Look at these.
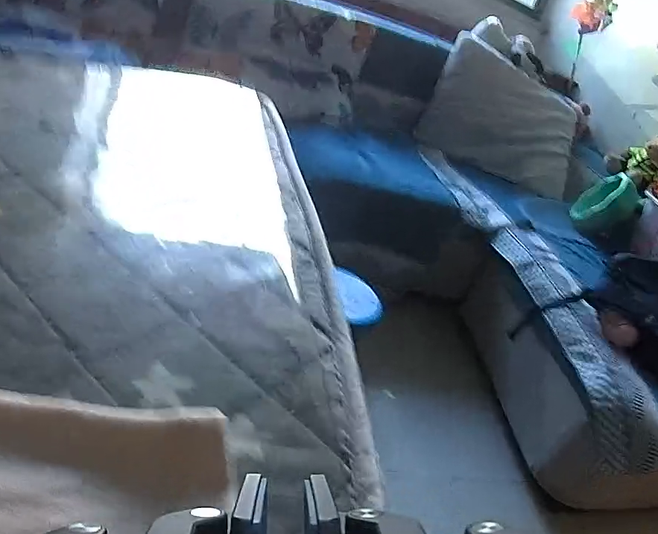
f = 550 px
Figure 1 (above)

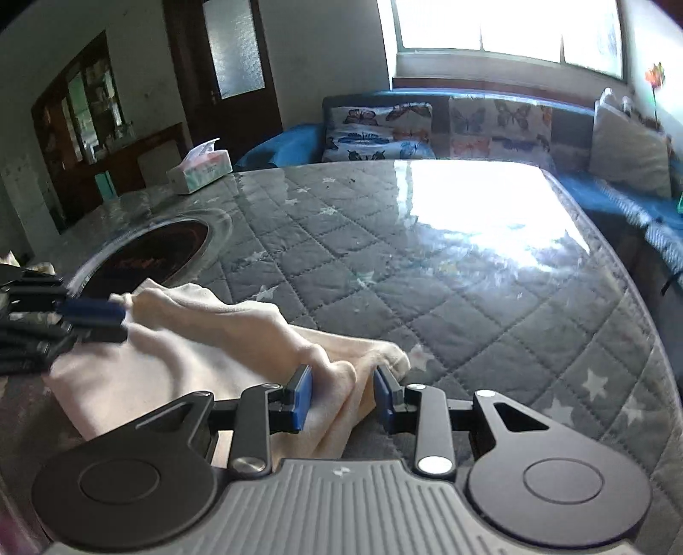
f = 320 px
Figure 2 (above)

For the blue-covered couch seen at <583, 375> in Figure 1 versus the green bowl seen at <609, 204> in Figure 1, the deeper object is the green bowl.
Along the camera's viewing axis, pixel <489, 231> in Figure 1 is 1.52 m out.
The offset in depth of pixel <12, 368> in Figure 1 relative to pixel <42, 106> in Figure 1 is -0.22 m.
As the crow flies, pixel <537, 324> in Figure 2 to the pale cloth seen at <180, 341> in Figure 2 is 0.26 m.
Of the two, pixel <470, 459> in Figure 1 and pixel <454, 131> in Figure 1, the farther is pixel <454, 131> in Figure 1.
